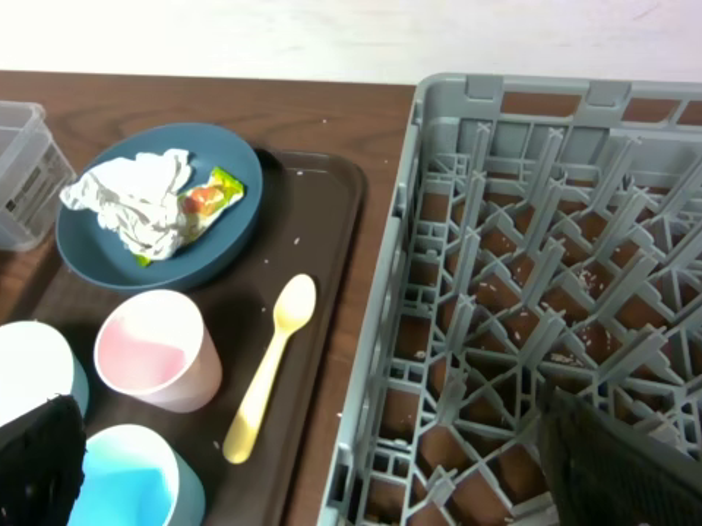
<question>Hey, is the grey rack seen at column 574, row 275 within 200mm of your fingertips right now?</question>
<answer>No</answer>
<question>Looking at the gripper, is the small light blue cup seen at column 141, row 488 off to its left or its right?</question>
<answer>left</answer>
<question>find the forward offset of the small light blue cup seen at column 141, row 488 from the fingertips along the approach axis
Measure in mm. Digits only.</question>
<answer>167</answer>
